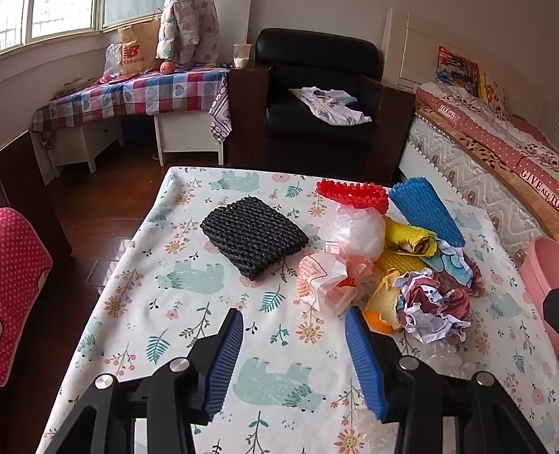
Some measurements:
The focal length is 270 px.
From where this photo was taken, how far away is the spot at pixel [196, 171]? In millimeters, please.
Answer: 368 mm
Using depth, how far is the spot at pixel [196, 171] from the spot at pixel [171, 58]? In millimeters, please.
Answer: 1340 mm
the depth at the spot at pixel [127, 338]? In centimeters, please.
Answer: 18.2 cm
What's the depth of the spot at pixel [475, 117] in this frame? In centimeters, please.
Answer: 86.4 cm
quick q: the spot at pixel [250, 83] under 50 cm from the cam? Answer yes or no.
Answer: no
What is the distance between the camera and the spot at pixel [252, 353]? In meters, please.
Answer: 0.188 m
